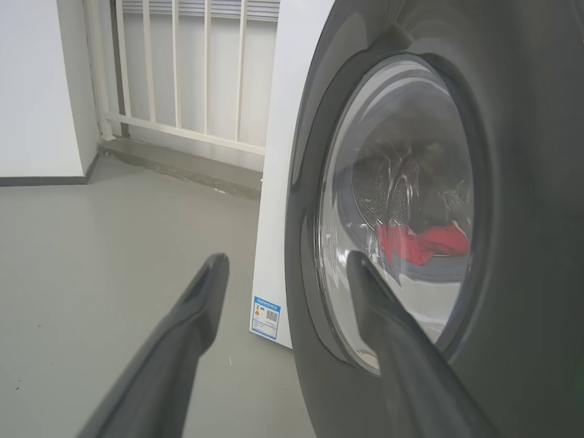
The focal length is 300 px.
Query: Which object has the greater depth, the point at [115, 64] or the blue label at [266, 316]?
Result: Out of the point at [115, 64] and the blue label at [266, 316], the one further from the camera is the point at [115, 64].
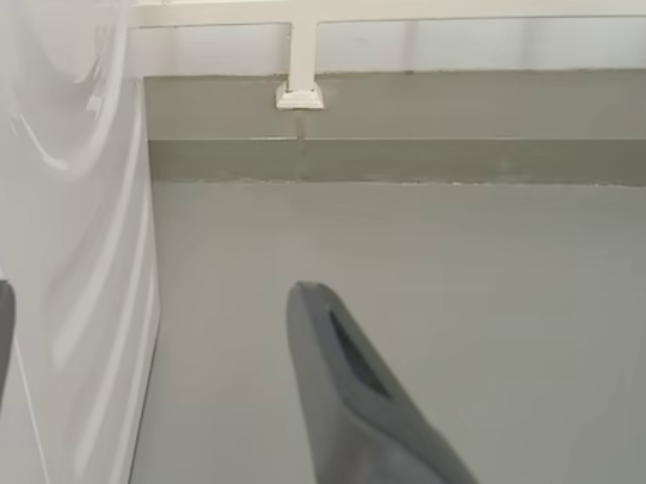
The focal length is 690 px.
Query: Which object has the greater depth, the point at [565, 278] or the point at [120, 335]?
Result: Out of the point at [565, 278] and the point at [120, 335], the one further from the camera is the point at [565, 278].
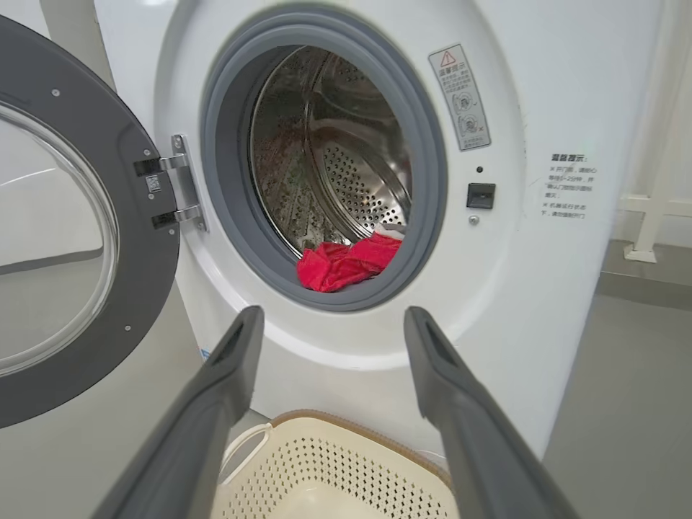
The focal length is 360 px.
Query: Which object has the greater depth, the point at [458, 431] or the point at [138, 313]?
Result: Out of the point at [458, 431] and the point at [138, 313], the one further from the camera is the point at [138, 313].
